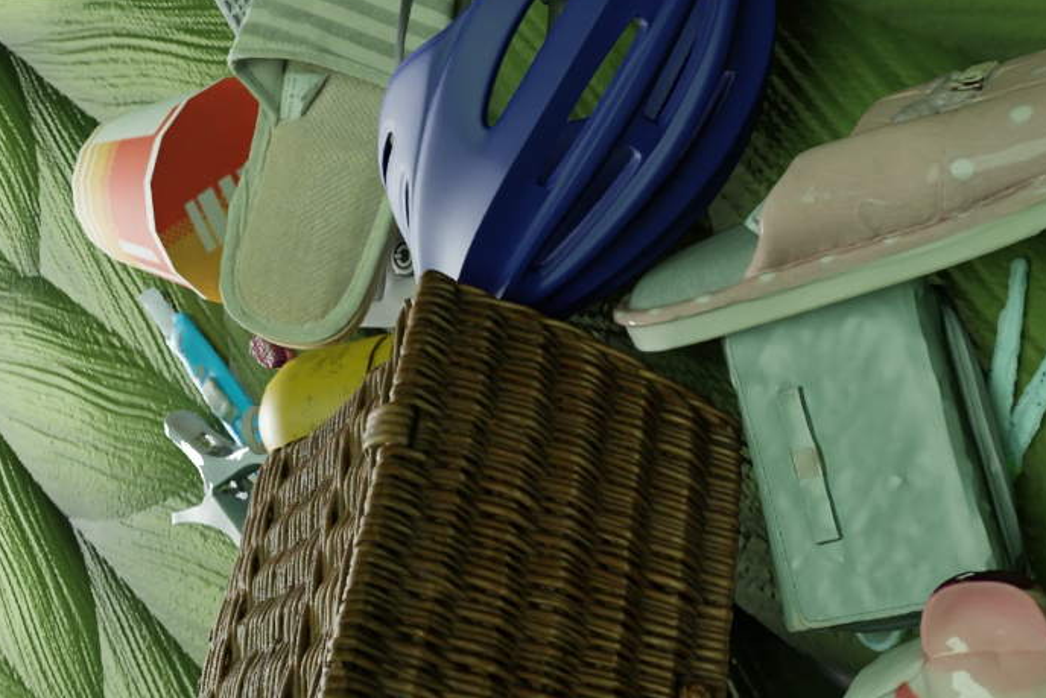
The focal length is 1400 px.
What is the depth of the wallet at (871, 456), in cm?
54.4
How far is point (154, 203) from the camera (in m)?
0.730
